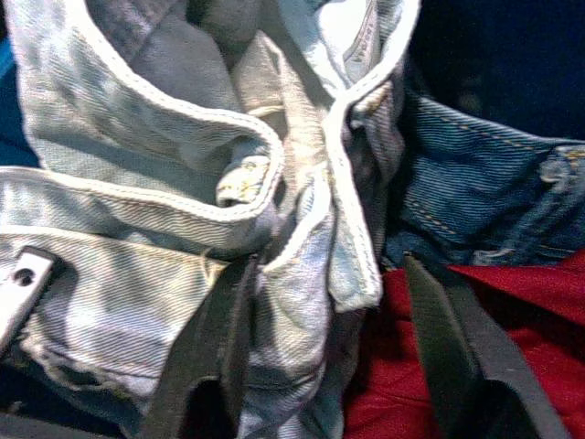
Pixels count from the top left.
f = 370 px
Between the spot at <61, 230> and the pale denim at pixel <165, 175>, the distance is 3.5 cm.
Of the two, the spot at <186, 314> and the spot at <149, 413>, the farther is the spot at <186, 314>.
Relative to the camera, the spot at <346, 420> is deeper than the spot at <132, 160> by 6.5 cm.
